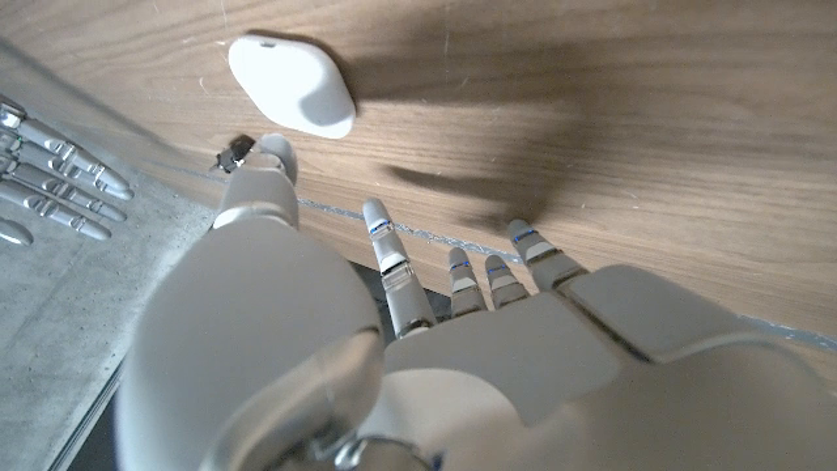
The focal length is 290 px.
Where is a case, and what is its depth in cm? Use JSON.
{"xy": [290, 84], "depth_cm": 14.4}
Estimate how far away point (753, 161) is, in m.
0.096
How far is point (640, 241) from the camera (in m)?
0.157
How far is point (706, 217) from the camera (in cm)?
12.5
